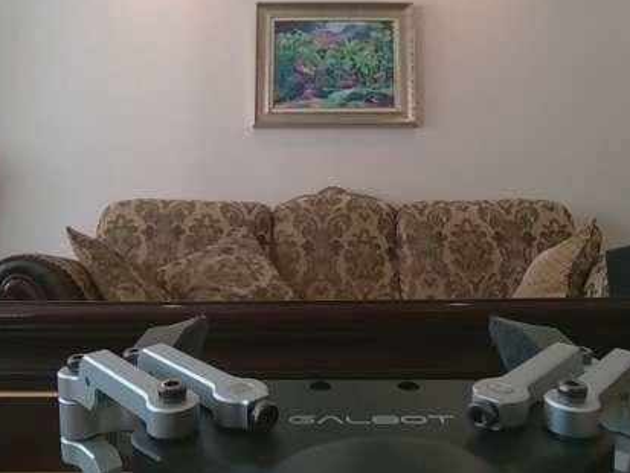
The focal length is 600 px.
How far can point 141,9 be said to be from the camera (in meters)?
2.886

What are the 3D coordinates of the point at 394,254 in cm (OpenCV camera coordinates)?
(32.5, 6.9, 245.8)

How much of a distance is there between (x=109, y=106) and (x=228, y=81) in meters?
0.585

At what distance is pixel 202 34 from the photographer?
287.0 centimetres

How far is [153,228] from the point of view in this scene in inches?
96.96

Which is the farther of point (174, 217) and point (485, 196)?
point (485, 196)

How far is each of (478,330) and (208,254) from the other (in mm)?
1730

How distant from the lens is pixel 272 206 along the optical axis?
278.1 centimetres

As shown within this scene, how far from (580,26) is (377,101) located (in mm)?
1088

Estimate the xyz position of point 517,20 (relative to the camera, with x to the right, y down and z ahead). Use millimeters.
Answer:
(1005, -1071, 2862)

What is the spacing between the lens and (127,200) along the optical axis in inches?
99.06

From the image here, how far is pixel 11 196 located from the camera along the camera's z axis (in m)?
2.796

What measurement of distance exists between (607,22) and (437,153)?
110.7 centimetres

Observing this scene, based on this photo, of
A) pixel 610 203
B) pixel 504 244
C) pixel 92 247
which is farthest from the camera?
pixel 610 203

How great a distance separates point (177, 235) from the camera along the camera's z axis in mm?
2444

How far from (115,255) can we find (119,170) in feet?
2.848

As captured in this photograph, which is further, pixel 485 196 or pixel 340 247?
pixel 485 196

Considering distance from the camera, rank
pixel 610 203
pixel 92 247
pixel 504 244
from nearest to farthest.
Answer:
pixel 92 247
pixel 504 244
pixel 610 203

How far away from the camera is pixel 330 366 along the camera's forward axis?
701mm

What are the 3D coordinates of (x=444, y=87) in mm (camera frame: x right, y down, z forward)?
(626, -721, 2829)

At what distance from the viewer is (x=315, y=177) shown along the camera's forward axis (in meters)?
2.793

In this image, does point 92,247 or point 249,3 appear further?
point 249,3

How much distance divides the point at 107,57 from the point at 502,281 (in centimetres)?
211.0
